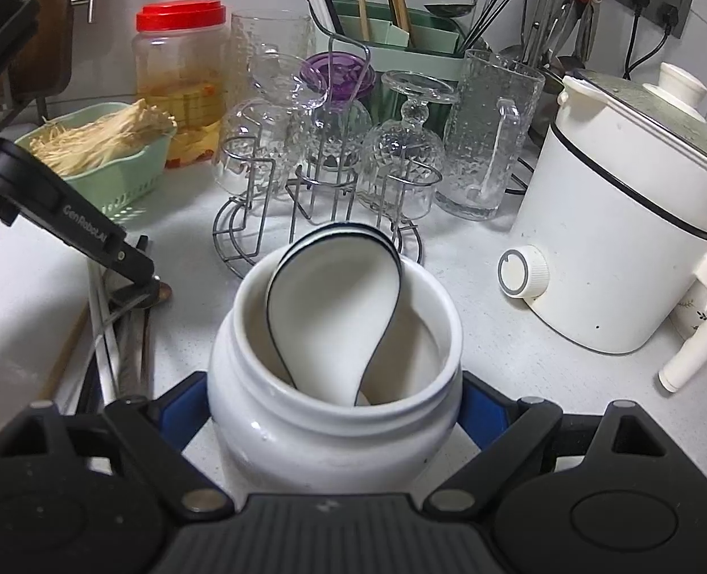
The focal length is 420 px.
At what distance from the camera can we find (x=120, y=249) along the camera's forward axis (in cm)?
19.8

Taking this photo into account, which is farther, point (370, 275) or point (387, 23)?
point (387, 23)

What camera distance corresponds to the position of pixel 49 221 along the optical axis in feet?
0.462

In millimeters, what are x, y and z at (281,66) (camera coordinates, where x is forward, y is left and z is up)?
(331, 61, 195)

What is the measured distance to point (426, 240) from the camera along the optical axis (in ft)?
1.185

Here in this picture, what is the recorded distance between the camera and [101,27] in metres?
0.346

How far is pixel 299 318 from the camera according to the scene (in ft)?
0.398

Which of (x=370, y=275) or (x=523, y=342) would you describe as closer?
(x=370, y=275)

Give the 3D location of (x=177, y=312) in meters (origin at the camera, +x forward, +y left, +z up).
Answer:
(0.257, 0.114, -0.017)

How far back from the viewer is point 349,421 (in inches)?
3.49

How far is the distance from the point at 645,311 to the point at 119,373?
13.84 inches

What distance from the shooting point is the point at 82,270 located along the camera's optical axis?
0.266m

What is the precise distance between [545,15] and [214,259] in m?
0.428

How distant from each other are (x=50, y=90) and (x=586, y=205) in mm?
486

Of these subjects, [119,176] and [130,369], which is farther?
[119,176]

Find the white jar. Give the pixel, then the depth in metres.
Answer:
(334, 452), 0.091 metres

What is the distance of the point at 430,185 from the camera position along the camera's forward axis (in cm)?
31.3

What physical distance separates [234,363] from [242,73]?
340 mm
